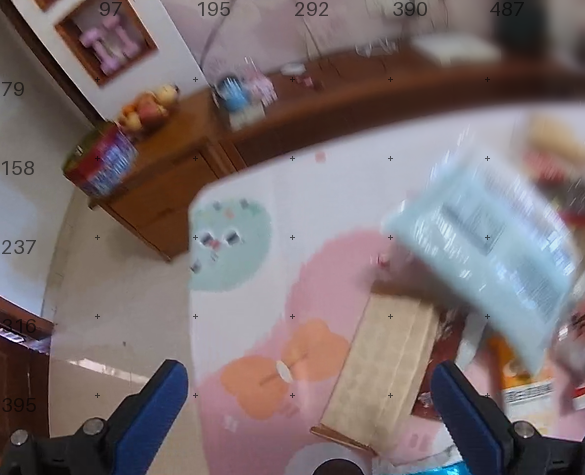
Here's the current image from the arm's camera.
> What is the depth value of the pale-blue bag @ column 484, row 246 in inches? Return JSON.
{"answer_in": 6.5}
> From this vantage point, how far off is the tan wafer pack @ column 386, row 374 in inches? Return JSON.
{"answer_in": 7.9}
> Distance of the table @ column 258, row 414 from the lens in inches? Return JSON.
{"answer_in": 8.3}
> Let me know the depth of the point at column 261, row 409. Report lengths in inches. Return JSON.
{"answer_in": 8.4}
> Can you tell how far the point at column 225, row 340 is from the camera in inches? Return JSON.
{"answer_in": 10.1}
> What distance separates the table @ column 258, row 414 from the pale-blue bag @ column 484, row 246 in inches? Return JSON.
{"answer_in": 8.2}
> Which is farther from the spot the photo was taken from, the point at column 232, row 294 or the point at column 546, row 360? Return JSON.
{"answer": "point at column 232, row 294"}
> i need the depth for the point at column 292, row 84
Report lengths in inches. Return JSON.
{"answer_in": 41.9}
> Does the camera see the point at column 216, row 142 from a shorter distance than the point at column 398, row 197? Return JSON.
{"answer": false}
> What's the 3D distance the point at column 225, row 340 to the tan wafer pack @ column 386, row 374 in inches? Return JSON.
{"answer_in": 5.6}
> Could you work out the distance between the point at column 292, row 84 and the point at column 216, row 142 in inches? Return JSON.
{"answer_in": 15.8}
